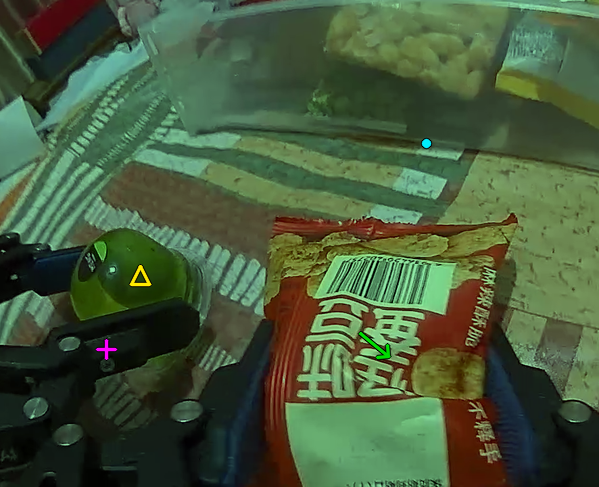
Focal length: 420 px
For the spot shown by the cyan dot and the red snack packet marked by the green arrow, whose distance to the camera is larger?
the spot shown by the cyan dot
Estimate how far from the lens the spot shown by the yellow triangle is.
around 14.0 cm
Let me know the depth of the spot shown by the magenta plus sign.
around 11.5 cm
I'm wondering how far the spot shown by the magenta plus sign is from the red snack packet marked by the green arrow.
around 8.3 cm
